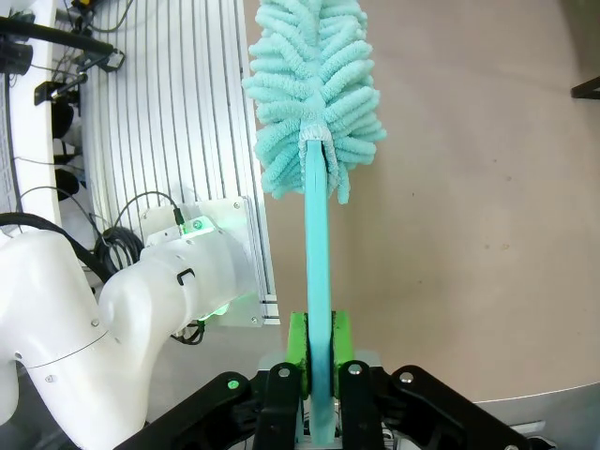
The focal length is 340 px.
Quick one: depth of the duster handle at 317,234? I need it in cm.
13.2 cm

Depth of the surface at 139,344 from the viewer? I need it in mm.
342 mm

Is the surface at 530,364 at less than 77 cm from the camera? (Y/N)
Y

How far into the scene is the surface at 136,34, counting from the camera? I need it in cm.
57.1 cm

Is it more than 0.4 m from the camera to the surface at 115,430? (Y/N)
N

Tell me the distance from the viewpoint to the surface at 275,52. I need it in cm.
14.0 cm

